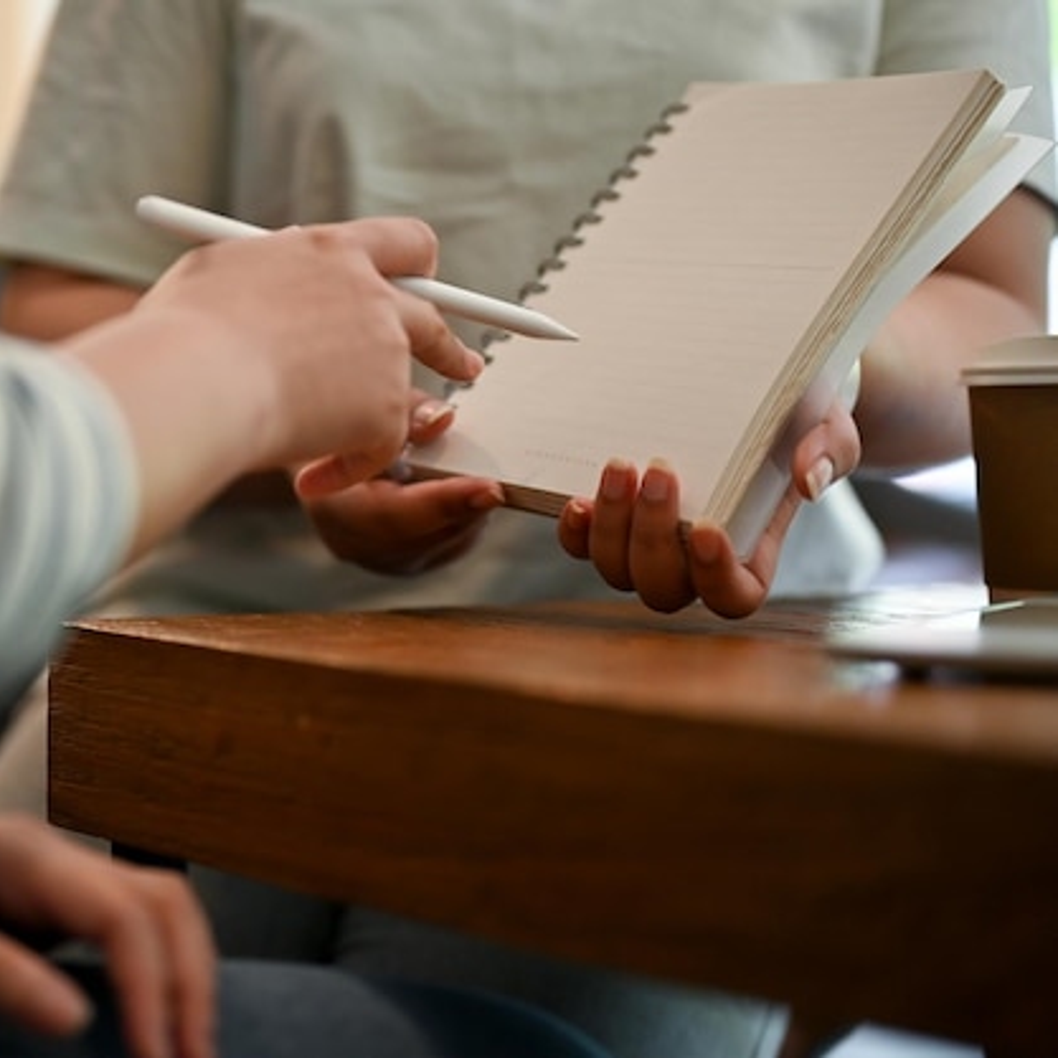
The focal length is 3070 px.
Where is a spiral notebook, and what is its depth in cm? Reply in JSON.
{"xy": [734, 285], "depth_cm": 104.0}
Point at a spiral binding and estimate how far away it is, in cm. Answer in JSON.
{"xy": [589, 216], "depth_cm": 112.8}
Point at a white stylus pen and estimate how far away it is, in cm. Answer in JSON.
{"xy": [417, 287], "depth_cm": 93.3}
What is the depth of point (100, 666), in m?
0.925
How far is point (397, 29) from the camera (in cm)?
129.2
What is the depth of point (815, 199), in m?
1.036
